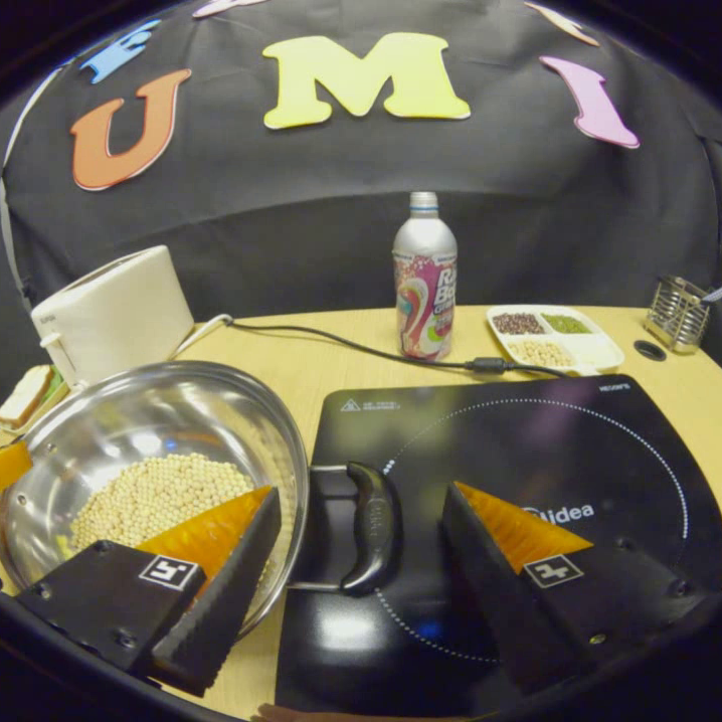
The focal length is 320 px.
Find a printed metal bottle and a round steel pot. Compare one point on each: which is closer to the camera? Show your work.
Printed metal bottle: pixel (425, 276), depth ~ 29.2 cm
Round steel pot: pixel (153, 441), depth ~ 23.2 cm
Depths: 23.2 < 29.2
Closer to the camera: round steel pot
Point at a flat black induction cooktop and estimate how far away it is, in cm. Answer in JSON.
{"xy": [516, 441], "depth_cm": 18.1}
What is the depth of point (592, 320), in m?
0.39
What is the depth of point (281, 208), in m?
0.48
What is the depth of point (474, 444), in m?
0.18
